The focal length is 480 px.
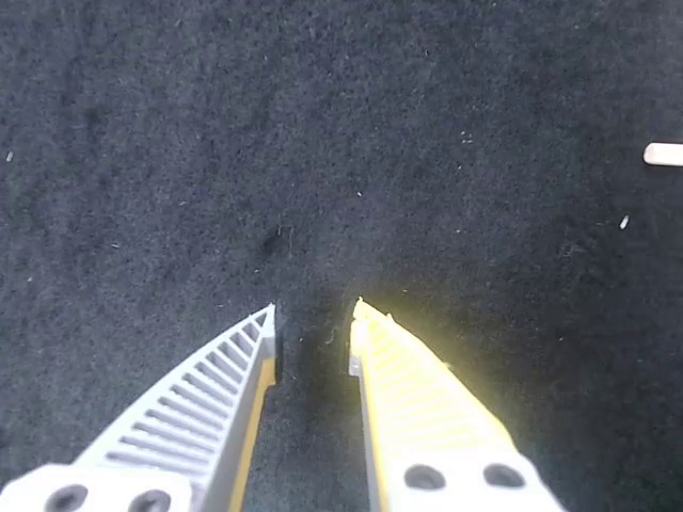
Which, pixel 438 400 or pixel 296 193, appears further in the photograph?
pixel 296 193

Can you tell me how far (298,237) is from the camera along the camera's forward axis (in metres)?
0.140

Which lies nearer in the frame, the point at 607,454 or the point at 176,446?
the point at 176,446

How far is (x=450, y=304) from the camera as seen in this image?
5.45 inches

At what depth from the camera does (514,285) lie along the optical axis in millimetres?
138

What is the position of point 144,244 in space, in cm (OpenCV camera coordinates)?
(-5.3, -0.1, 14.1)

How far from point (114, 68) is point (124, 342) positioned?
3.14 inches

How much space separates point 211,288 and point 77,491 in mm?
78

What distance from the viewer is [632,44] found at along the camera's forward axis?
0.139m

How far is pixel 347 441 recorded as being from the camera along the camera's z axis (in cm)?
13.7

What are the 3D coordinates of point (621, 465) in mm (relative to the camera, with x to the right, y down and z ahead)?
(82, 61, 137)

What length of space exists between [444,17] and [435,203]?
0.054 metres

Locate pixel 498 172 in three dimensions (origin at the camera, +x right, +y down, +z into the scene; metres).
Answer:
(0.048, -0.022, 0.139)

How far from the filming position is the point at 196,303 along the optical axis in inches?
5.50

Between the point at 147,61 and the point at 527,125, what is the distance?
11.1 cm

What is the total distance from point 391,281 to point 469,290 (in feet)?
0.073

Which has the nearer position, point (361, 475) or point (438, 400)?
point (438, 400)

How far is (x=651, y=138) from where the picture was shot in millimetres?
139

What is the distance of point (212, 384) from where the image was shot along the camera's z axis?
3.52 inches

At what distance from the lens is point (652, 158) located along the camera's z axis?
13.9cm

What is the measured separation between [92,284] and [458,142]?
0.371ft
